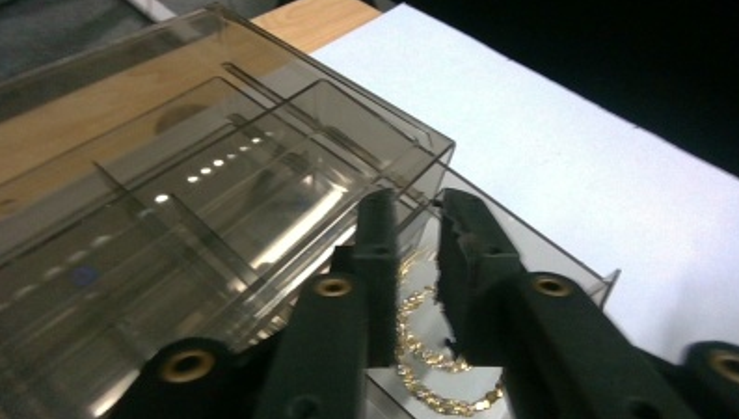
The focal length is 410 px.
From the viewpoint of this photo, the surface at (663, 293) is 24.4 centimeters away.
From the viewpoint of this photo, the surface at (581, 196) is 28.3 centimeters away.
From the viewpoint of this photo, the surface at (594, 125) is 33.1 centimeters away.
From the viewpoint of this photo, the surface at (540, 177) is 28.9 centimeters away.
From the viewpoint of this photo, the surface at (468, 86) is 34.4 centimeters away.
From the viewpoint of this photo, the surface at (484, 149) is 30.1 centimeters away.
